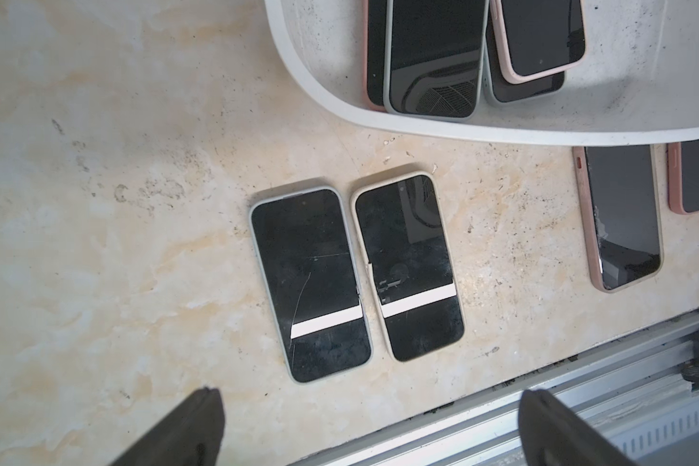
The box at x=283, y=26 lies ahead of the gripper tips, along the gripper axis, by 5.1 inches.
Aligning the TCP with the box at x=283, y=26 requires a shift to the left.
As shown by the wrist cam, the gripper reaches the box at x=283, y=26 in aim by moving up.
